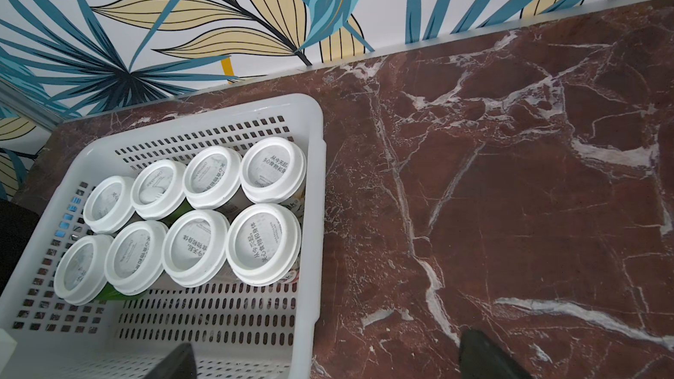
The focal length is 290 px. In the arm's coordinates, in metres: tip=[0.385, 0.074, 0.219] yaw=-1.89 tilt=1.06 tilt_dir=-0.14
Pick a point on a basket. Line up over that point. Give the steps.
Basket: pixel (87, 349)
Going straight down, the gripper lands at: (398, 365)
Gap right in the picture ≈ -0.357 m
Gap up in the picture ≈ 0.016 m
Picture right, in the arm's axes = (cos(yaw), sin(yaw)) = (cos(-1.89), sin(-1.89)) = (-0.314, -0.949)
Picture up, in the arm's axes = (-sin(yaw), cos(yaw)) = (0.949, -0.314)
Move = gap right · picture right + gap up · picture up = -0.357 · (-0.314, -0.949) + 0.016 · (0.949, -0.314) = (0.127, 0.334) m
Target = tip + move = (0.385, 0.074) + (0.127, 0.334) = (0.512, 0.408) m
Distance to move = √(0.127² + 0.334²) = 0.357 m
Lined up before the move (within 0.02 m)? 0.357 ≥ 0.02, so no
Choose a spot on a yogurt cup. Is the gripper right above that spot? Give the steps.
Yogurt cup: pixel (265, 231)
Going straight down, the gripper lands at: (398, 365)
Gap right in the picture ≈ -0.104 m
Gap up in the picture ≈ 0.101 m
Picture right, in the arm's axes = (cos(yaw), sin(yaw)) = (cos(-1.89), sin(-1.89)) = (-0.314, -0.949)
Picture up, in the arm's axes = (-sin(yaw), cos(yaw)) = (0.949, -0.314)
Move = gap right · picture right + gap up · picture up = -0.104 · (-0.314, -0.949) + 0.101 · (0.949, -0.314) = (0.129, 0.067) m
Target = tip + move = (0.385, 0.074) + (0.129, 0.067) = (0.514, 0.141) m
Distance to move = √(0.129² + 0.067²) = 0.145 m
Lined up (within 0.02 m)? 0.145 ≥ 0.02, so no
